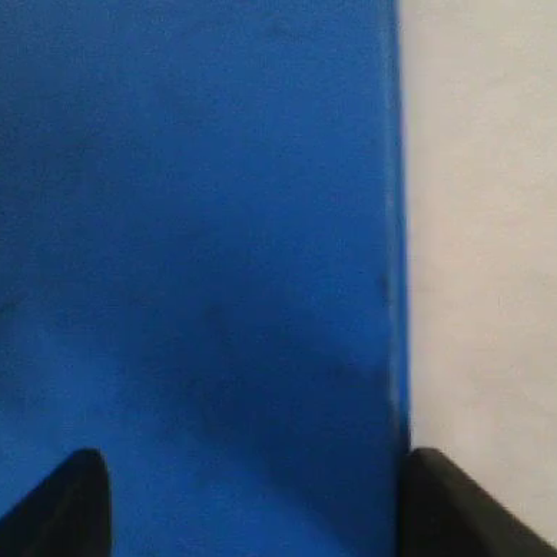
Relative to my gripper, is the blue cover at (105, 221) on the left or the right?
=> Left
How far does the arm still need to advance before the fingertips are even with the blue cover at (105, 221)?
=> Approximately 40 mm
